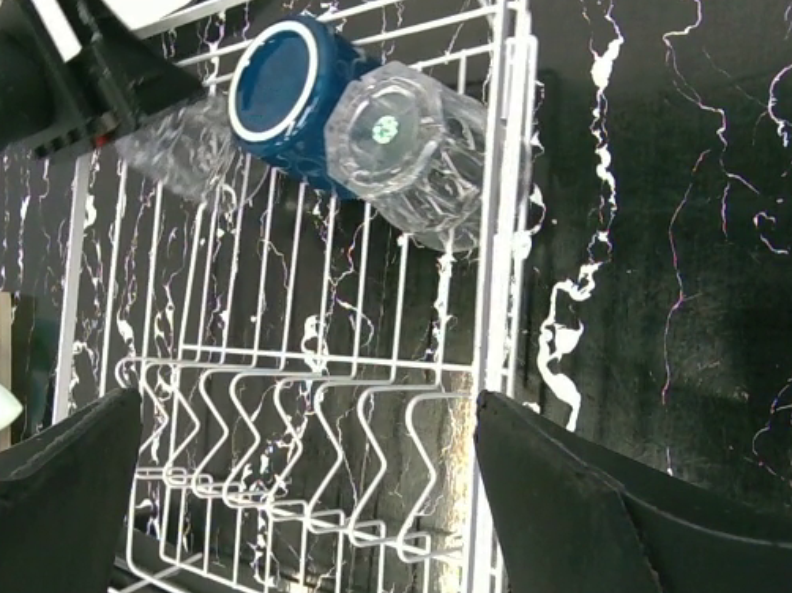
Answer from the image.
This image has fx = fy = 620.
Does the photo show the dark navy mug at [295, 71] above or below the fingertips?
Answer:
above
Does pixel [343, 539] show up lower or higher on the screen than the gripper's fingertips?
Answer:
lower
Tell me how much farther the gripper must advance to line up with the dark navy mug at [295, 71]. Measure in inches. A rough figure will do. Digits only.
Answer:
10
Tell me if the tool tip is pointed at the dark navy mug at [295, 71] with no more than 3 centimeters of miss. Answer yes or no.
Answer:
no
